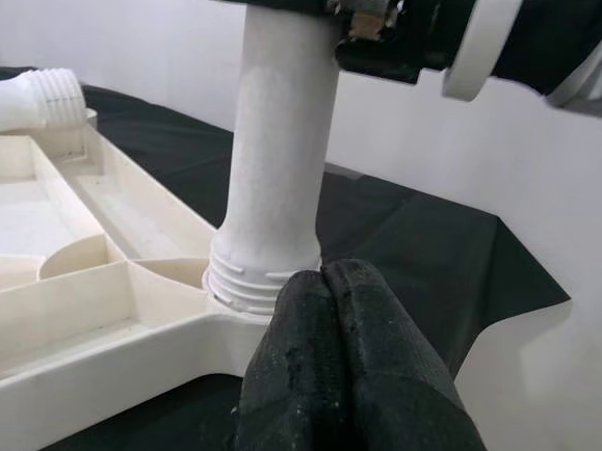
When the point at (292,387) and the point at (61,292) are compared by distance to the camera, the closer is the point at (292,387).
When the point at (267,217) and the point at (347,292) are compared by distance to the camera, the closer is the point at (347,292).
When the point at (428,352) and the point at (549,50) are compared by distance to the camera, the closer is the point at (428,352).
